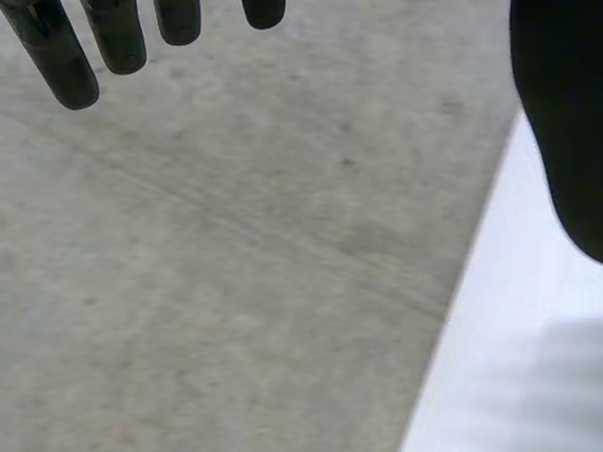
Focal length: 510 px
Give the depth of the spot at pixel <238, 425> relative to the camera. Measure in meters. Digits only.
0.459
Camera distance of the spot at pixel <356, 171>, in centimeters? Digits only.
53.4
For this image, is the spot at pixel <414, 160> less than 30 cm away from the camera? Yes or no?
No.
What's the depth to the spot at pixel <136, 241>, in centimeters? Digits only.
48.4
